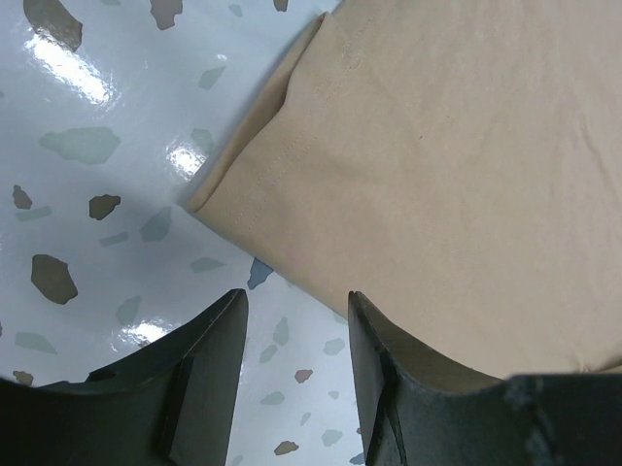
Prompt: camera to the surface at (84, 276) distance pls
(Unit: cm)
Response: 14.8 cm.

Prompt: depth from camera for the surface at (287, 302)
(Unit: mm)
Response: 196 mm.

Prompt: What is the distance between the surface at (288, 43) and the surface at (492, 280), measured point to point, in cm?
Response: 21.8 cm.

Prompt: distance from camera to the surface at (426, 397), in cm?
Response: 4.8 cm.

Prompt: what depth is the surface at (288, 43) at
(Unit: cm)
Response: 17.1 cm.

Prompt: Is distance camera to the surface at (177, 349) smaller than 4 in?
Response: Yes.

